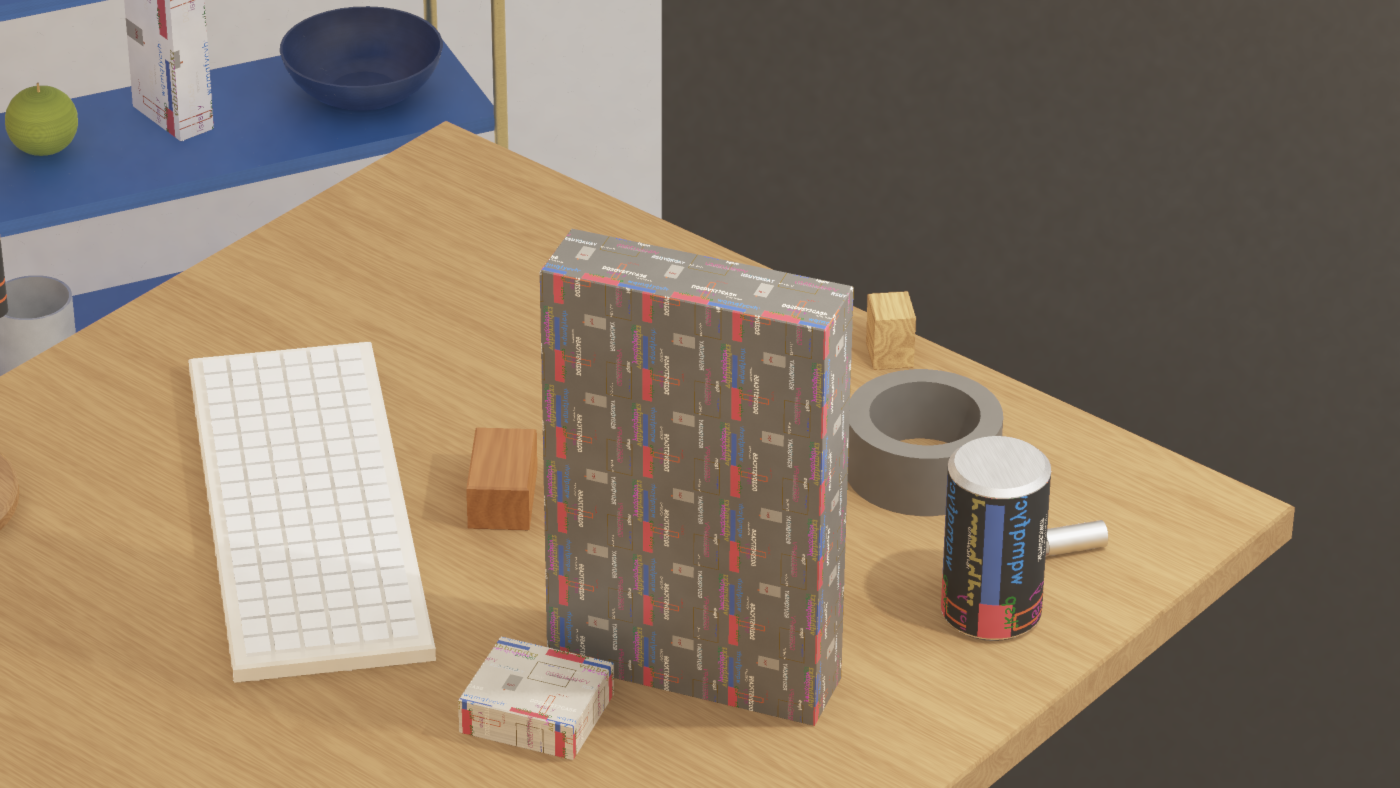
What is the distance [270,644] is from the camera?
2664mm

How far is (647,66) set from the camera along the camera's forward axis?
4978mm

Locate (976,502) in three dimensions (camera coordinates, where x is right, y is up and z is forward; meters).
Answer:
(0.175, -0.069, 2.630)

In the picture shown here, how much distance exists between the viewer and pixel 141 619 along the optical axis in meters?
2.707

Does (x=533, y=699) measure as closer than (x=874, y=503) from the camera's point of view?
Yes

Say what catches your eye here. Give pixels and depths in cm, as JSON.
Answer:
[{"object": "box", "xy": [536, 698], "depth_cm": 259.8}]

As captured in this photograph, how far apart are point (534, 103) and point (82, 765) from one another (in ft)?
7.867

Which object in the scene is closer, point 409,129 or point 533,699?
point 533,699

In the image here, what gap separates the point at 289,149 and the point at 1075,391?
4.161ft

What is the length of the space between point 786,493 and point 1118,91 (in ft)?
2.359

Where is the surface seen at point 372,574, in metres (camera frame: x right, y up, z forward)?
(-0.215, -0.118, 2.720)

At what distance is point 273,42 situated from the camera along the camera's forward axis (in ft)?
16.472

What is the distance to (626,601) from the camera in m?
2.619

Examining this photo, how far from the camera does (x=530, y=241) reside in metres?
3.087

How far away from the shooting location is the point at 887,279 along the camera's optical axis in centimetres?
338.7

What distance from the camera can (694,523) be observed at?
8.414 feet

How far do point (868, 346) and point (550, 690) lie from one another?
1.554 ft

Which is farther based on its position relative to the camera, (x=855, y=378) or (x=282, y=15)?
(x=282, y=15)
